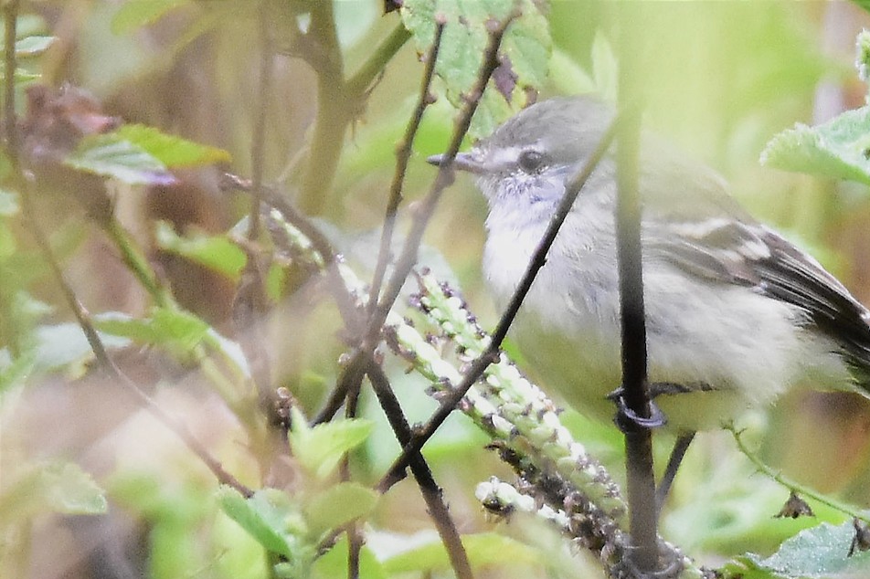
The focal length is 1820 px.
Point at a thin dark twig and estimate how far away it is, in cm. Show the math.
Position in the image: (418, 224)
Edges: (323, 421), (516, 6)
Size in pixels = sqrt((516 - 323)^2 + (421 - 6)^2) = 458 px
Real size: about 8.6 cm
Distance = focal length * real size / size in pixels = 1820 * 8.6 / 458 = 34.2 cm
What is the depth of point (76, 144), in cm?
40.3
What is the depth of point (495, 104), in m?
0.39
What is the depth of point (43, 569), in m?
0.47
